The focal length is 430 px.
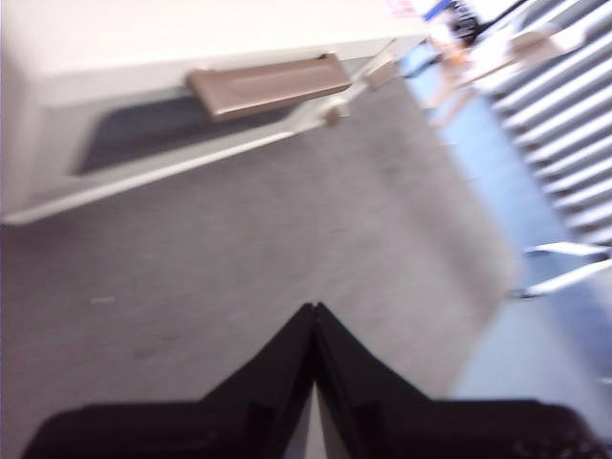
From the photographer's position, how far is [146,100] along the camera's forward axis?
0.809 ft

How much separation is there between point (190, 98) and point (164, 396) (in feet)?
0.76

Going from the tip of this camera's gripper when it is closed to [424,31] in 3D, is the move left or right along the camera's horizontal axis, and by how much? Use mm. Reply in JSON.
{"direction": "right", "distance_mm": 100}

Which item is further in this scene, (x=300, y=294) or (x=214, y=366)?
(x=300, y=294)

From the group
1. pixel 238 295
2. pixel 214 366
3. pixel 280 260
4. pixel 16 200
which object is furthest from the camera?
pixel 280 260

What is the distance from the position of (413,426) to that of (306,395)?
0.06m

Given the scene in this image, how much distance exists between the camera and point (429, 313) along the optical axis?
58.7 cm

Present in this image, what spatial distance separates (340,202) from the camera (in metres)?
0.56

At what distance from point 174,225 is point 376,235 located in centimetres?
27.5

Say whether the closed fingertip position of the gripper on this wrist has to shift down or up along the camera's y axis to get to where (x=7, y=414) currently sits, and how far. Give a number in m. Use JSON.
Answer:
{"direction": "down", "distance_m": 0.093}

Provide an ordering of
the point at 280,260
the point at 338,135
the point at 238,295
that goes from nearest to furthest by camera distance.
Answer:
the point at 238,295 < the point at 280,260 < the point at 338,135

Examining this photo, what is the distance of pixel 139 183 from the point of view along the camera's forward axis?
37.2cm

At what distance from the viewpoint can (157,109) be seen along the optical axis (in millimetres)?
264

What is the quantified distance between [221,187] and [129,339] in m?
0.18

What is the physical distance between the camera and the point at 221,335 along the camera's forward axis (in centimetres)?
39.7

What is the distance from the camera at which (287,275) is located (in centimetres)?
46.6

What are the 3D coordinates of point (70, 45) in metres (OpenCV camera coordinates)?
(-0.102, -0.078, 0.183)

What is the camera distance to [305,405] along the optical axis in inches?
4.23

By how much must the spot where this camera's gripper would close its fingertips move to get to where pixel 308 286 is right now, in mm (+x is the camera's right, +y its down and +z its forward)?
(-6, 32, 355)

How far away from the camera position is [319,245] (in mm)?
511

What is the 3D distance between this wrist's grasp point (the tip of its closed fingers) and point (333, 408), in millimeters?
33

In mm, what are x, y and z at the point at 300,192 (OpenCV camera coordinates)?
(-15, -45, 522)

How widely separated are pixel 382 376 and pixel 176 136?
0.28 meters

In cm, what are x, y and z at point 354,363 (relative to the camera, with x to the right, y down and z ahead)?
(0.9, 2.8, 9.2)

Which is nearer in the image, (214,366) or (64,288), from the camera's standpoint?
(64,288)

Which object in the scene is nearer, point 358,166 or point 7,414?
point 7,414

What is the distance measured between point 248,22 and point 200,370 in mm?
277
